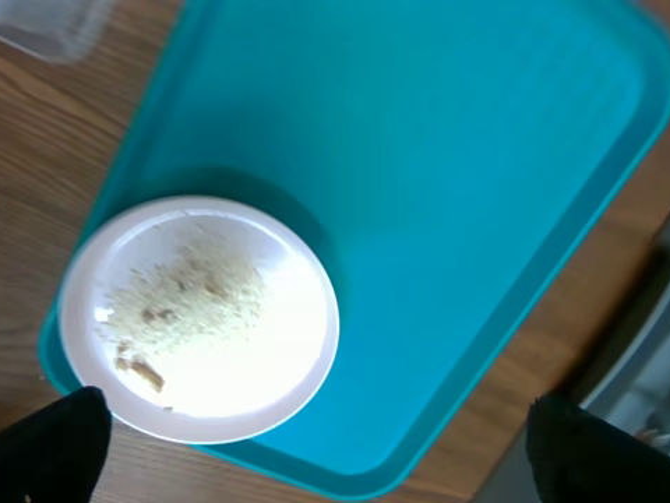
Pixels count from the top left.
- object width the white bowl near (250, 391): 183 millimetres.
- sensor-to-white bowl near (250, 391) distance: 337 millimetres.
